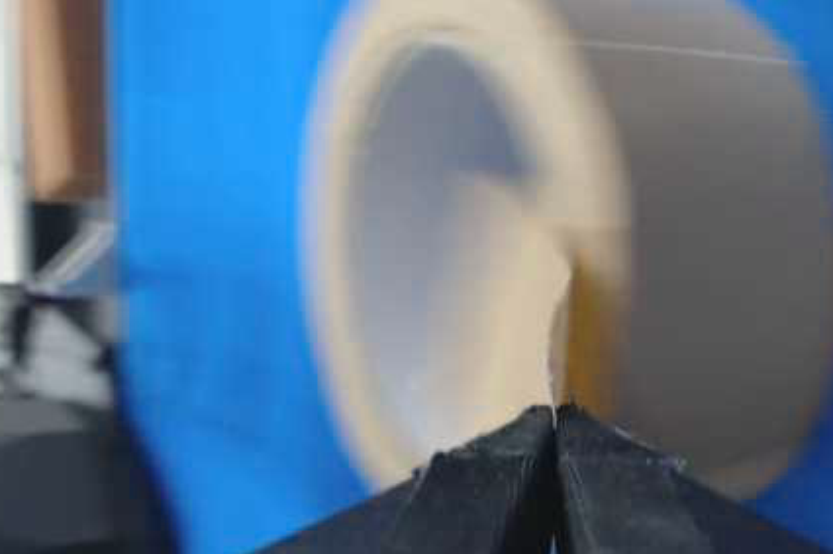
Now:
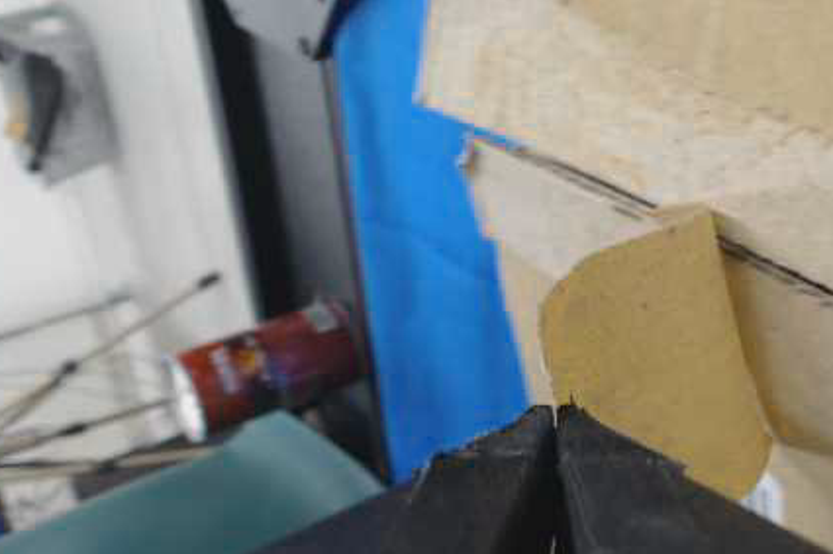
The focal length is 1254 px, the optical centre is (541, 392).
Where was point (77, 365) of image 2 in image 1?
out of view
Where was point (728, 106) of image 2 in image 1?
out of view
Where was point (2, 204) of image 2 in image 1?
out of view
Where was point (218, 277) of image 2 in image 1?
out of view
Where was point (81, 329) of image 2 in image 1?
out of view
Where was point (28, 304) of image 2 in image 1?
out of view
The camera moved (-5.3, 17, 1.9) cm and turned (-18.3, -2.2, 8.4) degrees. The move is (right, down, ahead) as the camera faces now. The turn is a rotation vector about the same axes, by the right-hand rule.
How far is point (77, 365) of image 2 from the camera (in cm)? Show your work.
Same point in image 1: out of view, so can't triangulate
Depth by eye ~ 372.7 cm
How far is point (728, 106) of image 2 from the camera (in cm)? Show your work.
Same point in image 1: out of view, so can't triangulate
Depth by eye ~ 20.3 cm
